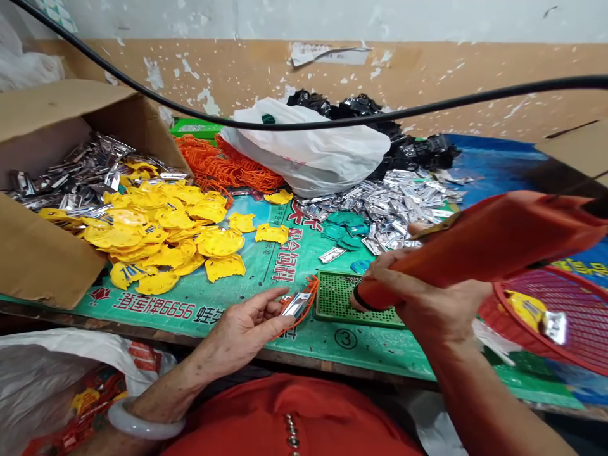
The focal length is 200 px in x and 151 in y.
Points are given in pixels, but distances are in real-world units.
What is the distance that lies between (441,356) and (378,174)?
1.770ft

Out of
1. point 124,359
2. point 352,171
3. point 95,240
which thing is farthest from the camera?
point 352,171

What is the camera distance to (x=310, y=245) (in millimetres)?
410

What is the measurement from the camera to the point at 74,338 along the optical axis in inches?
8.48

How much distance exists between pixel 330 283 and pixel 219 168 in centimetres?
40.5

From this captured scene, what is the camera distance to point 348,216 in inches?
18.37

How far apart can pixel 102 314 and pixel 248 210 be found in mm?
356

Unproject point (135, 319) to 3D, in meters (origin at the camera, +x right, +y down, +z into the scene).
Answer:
(-0.248, 0.181, 0.258)

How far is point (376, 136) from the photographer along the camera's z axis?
425mm

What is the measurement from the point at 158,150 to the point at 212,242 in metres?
0.327

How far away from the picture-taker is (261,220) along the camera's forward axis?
0.449 meters

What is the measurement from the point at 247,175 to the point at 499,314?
1.697 ft

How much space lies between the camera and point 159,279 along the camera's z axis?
0.306 metres

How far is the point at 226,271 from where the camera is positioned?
33.7cm

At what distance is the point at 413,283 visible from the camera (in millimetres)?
166

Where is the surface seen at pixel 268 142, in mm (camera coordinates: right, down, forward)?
(-72, -227, 398)

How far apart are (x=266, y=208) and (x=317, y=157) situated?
0.600 ft

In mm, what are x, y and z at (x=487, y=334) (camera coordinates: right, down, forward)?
(236, 186, 299)

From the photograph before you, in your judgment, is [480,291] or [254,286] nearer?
[480,291]

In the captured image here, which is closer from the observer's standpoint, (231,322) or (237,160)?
(231,322)

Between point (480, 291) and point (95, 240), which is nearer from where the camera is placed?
point (480, 291)

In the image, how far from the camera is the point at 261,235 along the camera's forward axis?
1.339 ft

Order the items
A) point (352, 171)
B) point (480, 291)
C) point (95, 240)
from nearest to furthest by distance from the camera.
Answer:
point (480, 291) → point (95, 240) → point (352, 171)
